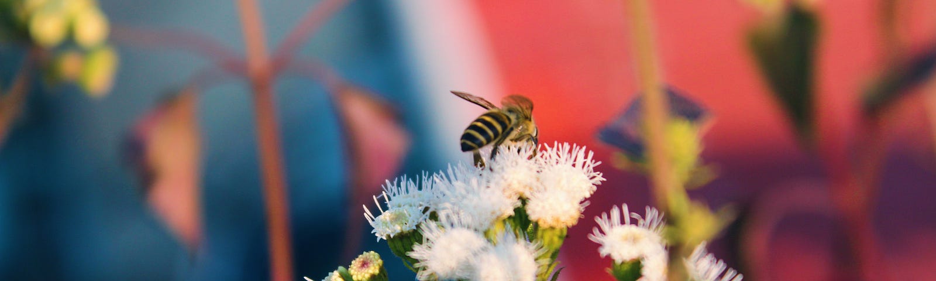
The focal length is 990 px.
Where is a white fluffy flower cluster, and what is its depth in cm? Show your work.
Position in the image: (495, 191)
Endpoints: (366, 212), (600, 174)
Span in pixels = sqrt((600 - 366)**2 + (212 - 174)**2) = 237 px
Physical span ~ 3.2 cm
Depth = focal length * physical span / span in pixels = 990 * 3.2 / 237 = 13.4 cm
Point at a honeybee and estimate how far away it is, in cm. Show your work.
Position in the image: (499, 124)
Endpoints: (461, 136), (532, 115)
Span in pixels = sqrt((532 - 461)**2 + (136 - 115)**2) = 74 px
Physical span ~ 1.2 cm
Depth = focal length * physical span / span in pixels = 990 * 1.2 / 74 = 16.1 cm
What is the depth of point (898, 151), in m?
0.215
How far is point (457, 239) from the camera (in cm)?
12.6
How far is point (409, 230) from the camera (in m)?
0.138
